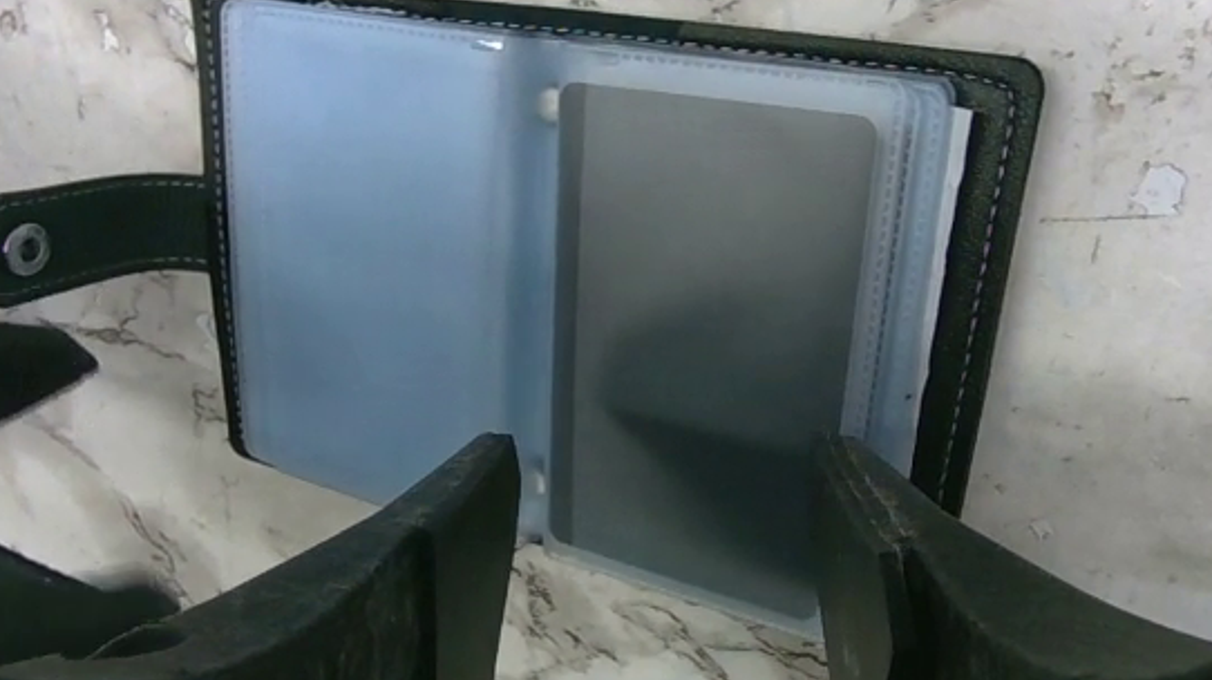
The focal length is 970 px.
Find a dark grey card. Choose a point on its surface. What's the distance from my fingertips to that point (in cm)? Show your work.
Where the fingertips would meet: pixel (665, 455), depth ~ 14.9 cm
Dark grey card: pixel (718, 189), depth ~ 15.3 cm
Forward = object depth - fingertip depth = 15.3 - 14.9 = 0.4 cm
Right of the fingertips ~ 0.8 cm
Down from the fingertips ~ -4.1 cm
Straight-line distance = sqrt(forward**2 + right**2 + down**2) = sqrt(0.4**2 + 0.8**2 + (-4.1)**2) = 4.2 cm
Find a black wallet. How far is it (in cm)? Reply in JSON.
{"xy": [620, 238], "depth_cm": 16.2}
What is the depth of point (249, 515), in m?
0.231
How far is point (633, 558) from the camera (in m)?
0.180
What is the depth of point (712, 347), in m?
0.161
